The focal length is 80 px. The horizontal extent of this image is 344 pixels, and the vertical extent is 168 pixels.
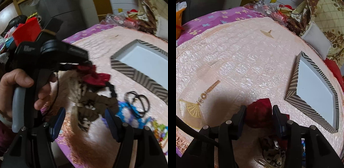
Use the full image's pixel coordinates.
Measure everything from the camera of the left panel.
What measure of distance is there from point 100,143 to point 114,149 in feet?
0.10

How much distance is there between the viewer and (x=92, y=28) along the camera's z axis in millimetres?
612

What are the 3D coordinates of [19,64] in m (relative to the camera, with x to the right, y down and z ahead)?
(-0.086, -0.028, 0.077)

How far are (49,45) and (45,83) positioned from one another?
6.1 cm

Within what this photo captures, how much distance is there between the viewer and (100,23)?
0.82 metres

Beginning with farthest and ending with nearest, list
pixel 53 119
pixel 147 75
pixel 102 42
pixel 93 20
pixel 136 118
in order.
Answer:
1. pixel 93 20
2. pixel 102 42
3. pixel 147 75
4. pixel 136 118
5. pixel 53 119

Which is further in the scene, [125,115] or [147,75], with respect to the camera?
[147,75]

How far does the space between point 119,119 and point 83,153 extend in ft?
0.33

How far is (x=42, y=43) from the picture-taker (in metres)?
0.09

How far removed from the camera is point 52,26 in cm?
10.3

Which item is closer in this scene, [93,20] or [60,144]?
[60,144]

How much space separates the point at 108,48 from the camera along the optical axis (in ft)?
1.03

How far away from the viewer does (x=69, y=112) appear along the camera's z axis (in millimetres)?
170

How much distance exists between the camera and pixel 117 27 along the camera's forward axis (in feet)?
1.71

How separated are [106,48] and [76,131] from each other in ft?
1.09

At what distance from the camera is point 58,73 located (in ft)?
0.92

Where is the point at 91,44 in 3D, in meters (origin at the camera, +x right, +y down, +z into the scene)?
(0.040, -0.208, 0.378)
